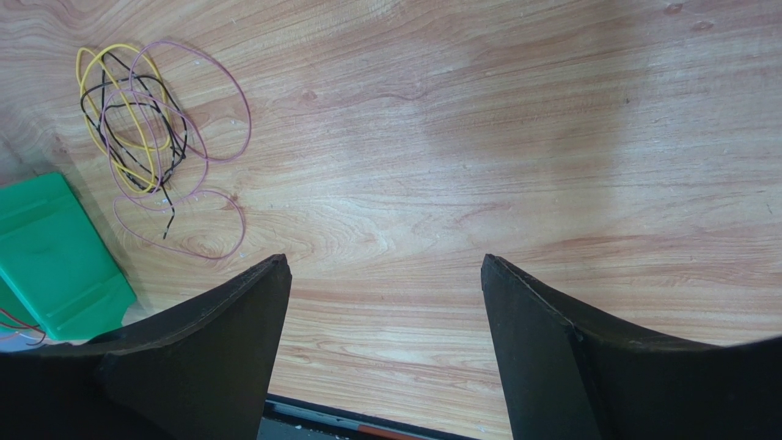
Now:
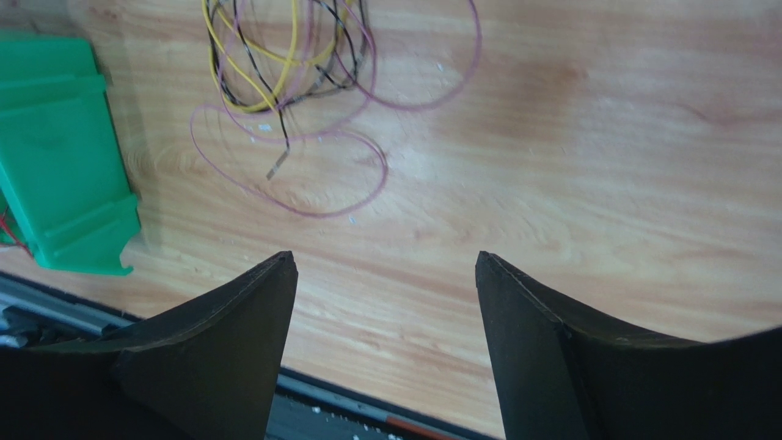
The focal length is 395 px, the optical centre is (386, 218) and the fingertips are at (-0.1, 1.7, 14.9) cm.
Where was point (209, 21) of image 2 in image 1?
[100, 138]
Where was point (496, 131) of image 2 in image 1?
[286, 157]
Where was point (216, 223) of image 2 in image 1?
[172, 281]
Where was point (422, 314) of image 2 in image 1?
[320, 322]
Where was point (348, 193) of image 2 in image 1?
[230, 234]
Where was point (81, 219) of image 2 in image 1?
[76, 299]
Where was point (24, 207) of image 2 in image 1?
[28, 300]
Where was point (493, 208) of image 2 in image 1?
[317, 219]
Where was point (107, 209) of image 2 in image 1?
[97, 288]
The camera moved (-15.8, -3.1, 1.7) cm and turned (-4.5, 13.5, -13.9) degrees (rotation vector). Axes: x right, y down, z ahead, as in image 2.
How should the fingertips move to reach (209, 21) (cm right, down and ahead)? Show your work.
Match in image 1: (100, 138)
Lens distortion: small
Corrected for the turn = (100, 138) rotated by (4.5, -13.5, 13.9) degrees = (-44, -17)
Disparity in x = -44 - 209 = -253 px
Pixels from centre = -44 - 386 = -430 px
Depth = (focal length * move right - pixels from centre * move ahead) / disparity = (395 * (-15.8) - (-430) * 1.7) / (-253) = (-6241 - (-731)) / (-253) = -5510 / (-253) = 21.8 cm
Right of the camera = (x - centre x) * depth / focal length = (209 - 386) * 21.8 / 395 = -9.8 cm
Down from the camera = (y - centre y) * depth / focal length = (21 - 218) * 21.8 / 395 = -10.9 cm
Offset = (right, down, depth) - fingertips = (-9.8, -10.9, 21.8) - (-0.1, 1.7, 14.9) = (-9.7, -12.6, 6.9) cm
If I closed now, would that point be between the fingertips? no
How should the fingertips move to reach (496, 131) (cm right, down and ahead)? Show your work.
Match in image 1: (286, 157)
Lens distortion: small
Corrected for the turn = (286, 157) rotated by (4.5, -13.5, 13.9) degrees = (201, 81)
Disparity in x = 201 - 496 = -295 px
Pixels from centre = 201 - 386 = -185 px
Depth = (focal length * move right - pixels from centre * move ahead) / disparity = (395 * (-15.8) - (-185) * 1.7) / (-295) = (-6241 - (-314.5)) / (-295) = -5926.5 / (-295) = 20.1 cm
Right of the camera = (x - centre x) * depth / focal length = (496 - 386) * 20.1 / 395 = 5.6 cm
Down from the camera = (y - centre y) * depth / focal length = (131 - 218) * 20.1 / 395 = -4.4 cm
Offset = (right, down, depth) - fingertips = (5.6, -4.4, 20.1) - (-0.1, 1.7, 14.9) = (5.7, -6.1, 5.2) cm
If I closed now, would that point be between the fingertips? no
